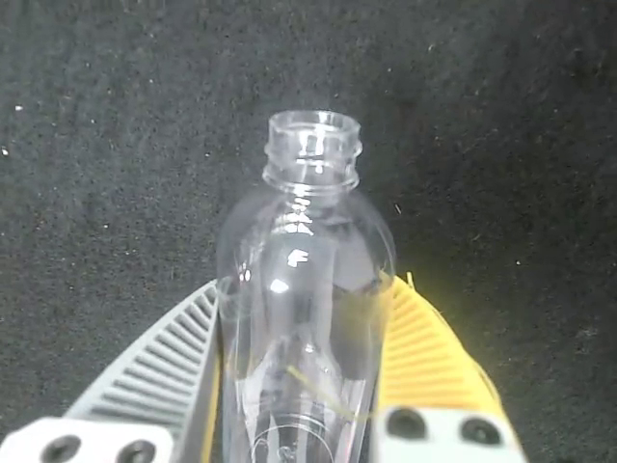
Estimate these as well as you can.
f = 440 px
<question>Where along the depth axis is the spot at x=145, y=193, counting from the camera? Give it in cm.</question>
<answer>14.5 centimetres.</answer>
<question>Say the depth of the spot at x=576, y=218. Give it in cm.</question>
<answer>13.8 centimetres.</answer>
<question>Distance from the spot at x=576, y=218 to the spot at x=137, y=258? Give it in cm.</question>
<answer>14.5 centimetres.</answer>
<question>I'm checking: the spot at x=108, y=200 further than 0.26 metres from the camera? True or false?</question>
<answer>False.</answer>
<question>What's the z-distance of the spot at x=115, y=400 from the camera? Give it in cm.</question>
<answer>8.3 centimetres.</answer>
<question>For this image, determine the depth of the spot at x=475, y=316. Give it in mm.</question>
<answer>152 millimetres.</answer>
